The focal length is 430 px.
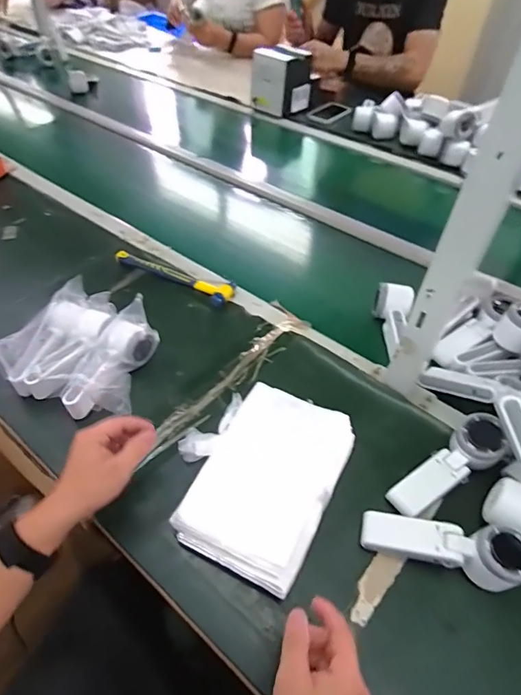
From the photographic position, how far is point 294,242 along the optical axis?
2.431 m

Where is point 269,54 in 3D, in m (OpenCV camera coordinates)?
(0.021, -0.813, 1.305)

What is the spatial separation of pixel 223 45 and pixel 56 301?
155.0 cm

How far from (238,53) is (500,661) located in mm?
1990

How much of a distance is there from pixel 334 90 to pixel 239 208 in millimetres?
1060

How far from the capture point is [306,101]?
4.569 feet

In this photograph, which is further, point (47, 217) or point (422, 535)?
point (47, 217)

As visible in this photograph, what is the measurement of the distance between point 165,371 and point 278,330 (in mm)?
196

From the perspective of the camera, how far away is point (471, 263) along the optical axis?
0.490 metres

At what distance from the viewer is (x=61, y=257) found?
0.845 m

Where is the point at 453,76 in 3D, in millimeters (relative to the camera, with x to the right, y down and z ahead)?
(625, -872, 1541)

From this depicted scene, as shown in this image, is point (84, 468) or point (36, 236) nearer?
point (84, 468)

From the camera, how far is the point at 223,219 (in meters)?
2.598

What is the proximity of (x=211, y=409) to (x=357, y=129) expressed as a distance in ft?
3.445

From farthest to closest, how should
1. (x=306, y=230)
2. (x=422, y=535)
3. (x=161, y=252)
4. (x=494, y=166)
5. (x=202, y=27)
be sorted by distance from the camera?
(x=306, y=230) > (x=202, y=27) > (x=161, y=252) > (x=422, y=535) > (x=494, y=166)

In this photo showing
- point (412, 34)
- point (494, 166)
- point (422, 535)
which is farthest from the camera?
point (412, 34)

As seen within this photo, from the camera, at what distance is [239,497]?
47.7 centimetres

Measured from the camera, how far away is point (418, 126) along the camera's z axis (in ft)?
4.018

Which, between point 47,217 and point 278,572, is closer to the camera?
point 278,572

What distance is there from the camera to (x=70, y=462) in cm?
43.2

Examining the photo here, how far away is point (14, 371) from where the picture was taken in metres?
0.585

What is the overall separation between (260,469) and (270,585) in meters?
0.127

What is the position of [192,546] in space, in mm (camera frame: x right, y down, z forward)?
(-77, 223, 459)
